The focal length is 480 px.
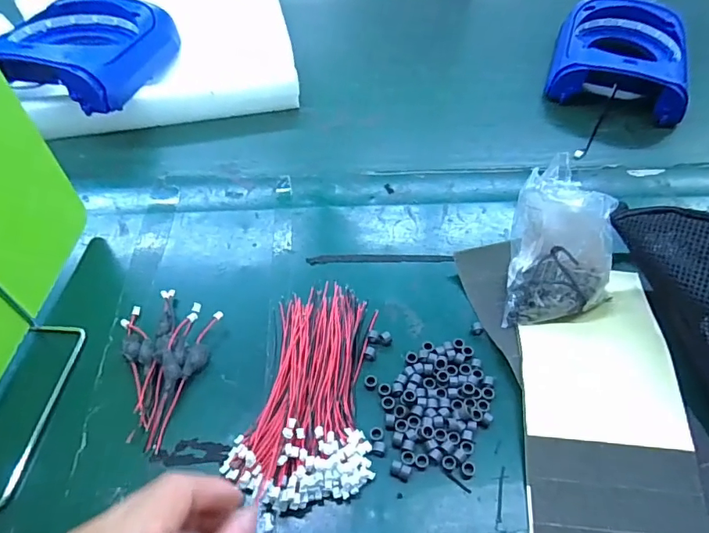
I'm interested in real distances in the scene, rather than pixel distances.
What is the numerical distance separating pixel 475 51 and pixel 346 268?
424mm

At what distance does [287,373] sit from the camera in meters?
0.384

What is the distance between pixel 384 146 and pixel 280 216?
0.163 meters

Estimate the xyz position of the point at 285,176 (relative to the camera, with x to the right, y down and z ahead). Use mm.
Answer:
(-75, -99, 547)

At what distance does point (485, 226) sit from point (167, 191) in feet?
1.107

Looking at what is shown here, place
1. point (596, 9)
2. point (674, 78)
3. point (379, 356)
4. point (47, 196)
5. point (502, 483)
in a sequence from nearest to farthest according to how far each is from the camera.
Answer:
point (502, 483)
point (379, 356)
point (47, 196)
point (674, 78)
point (596, 9)

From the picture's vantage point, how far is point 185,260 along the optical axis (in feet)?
1.550

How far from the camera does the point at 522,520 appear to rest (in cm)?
32.0

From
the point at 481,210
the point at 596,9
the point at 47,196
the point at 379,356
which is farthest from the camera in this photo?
the point at 596,9

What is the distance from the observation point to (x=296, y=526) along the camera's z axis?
32.6 cm

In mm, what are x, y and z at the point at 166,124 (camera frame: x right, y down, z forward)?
(-225, -171, 607)

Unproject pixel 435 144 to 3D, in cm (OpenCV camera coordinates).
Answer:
(9.9, -14.6, 58.8)

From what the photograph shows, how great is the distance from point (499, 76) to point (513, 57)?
52 mm

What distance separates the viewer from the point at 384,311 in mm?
435

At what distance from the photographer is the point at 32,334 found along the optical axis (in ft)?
1.375

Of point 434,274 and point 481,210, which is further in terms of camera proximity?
point 481,210

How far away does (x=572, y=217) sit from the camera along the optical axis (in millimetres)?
384

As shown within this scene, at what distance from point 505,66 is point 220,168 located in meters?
0.413

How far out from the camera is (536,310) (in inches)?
16.07

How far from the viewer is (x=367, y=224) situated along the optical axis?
1.650 ft

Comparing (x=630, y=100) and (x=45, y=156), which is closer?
(x=45, y=156)

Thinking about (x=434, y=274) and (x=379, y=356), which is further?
(x=434, y=274)

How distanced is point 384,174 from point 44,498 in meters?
0.420
